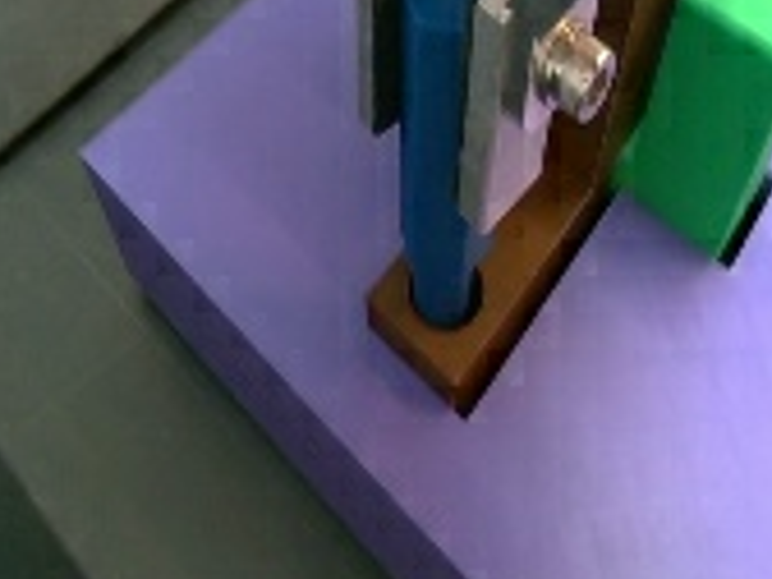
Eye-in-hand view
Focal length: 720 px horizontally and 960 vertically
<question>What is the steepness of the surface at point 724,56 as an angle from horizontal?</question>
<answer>About 89°</answer>
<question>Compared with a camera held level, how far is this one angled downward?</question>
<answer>About 55°</answer>
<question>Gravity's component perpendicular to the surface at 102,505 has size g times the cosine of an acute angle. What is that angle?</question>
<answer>About 0°</answer>
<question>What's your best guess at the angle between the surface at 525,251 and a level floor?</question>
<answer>About 1°</answer>
